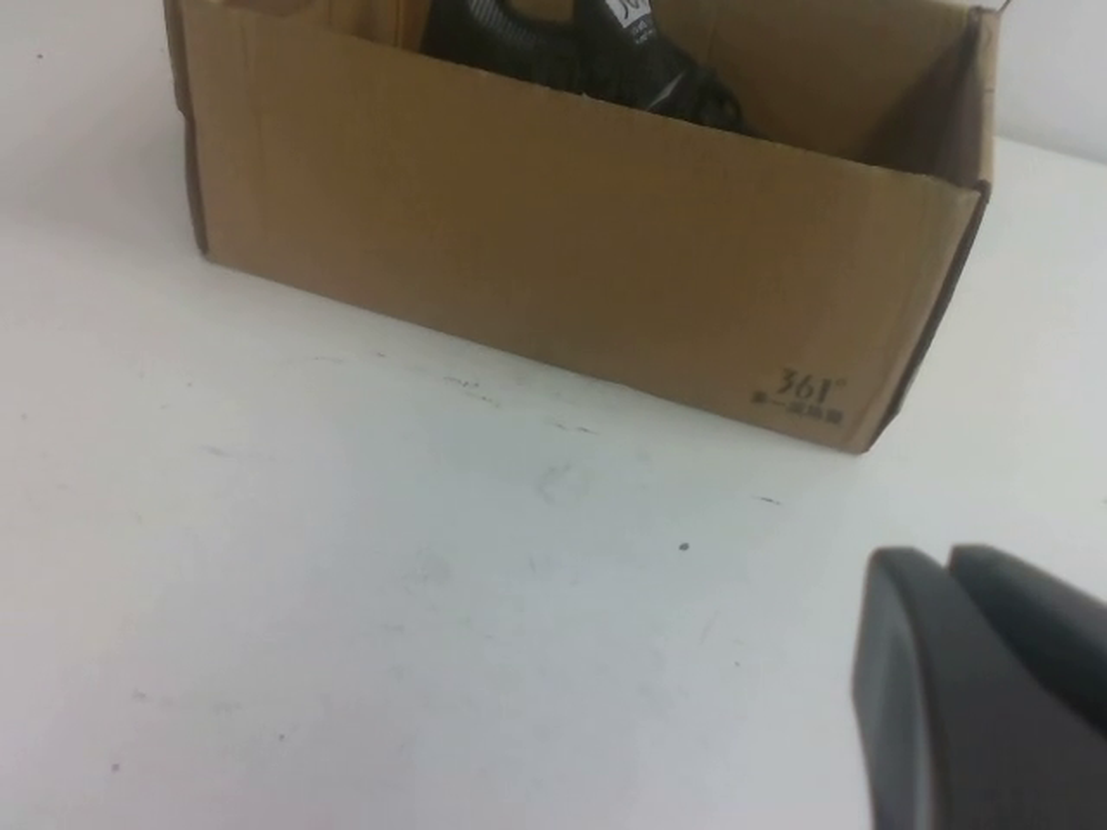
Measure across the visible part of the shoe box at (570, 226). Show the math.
Physical size ≈ 33.4 cm
Edges: (196, 226), (978, 226)
Size in the image = 978 − 196 = 782 px
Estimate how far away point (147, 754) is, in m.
0.30
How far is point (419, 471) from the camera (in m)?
0.40
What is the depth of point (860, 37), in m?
0.54
